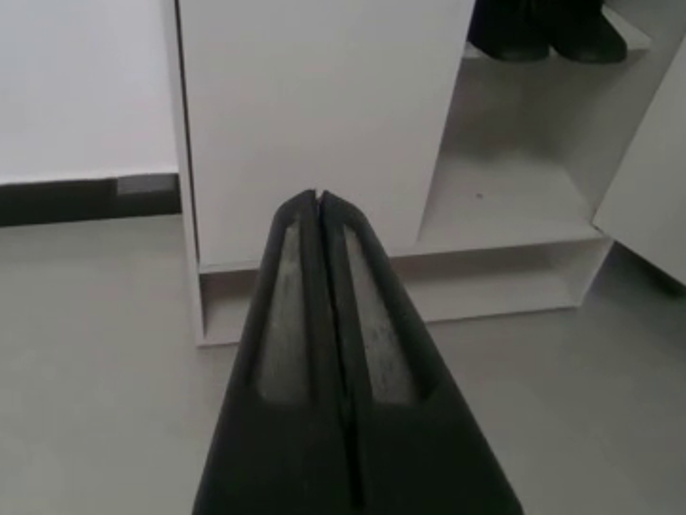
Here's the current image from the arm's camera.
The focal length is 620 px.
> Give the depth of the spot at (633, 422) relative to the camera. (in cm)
Roughly 73.0 cm
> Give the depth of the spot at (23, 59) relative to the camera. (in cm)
Roughly 66.4 cm
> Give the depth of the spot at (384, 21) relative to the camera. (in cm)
Roughly 47.5 cm
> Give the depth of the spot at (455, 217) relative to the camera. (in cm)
Roughly 73.4 cm
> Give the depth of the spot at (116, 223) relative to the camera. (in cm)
Roughly 81.5 cm
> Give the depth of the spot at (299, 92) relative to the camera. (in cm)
Roughly 49.1 cm
